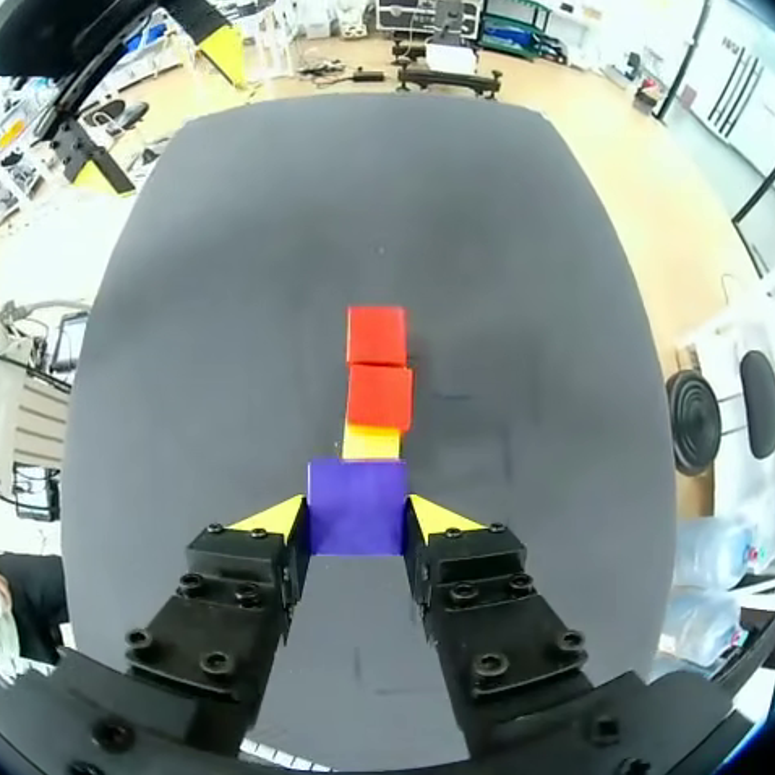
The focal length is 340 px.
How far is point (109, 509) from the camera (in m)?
0.253
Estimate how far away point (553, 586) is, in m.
0.226
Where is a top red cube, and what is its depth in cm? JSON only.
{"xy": [375, 326], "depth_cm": 17.4}
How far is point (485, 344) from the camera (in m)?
0.295
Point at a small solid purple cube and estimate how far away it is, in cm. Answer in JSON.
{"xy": [355, 496], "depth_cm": 9.8}
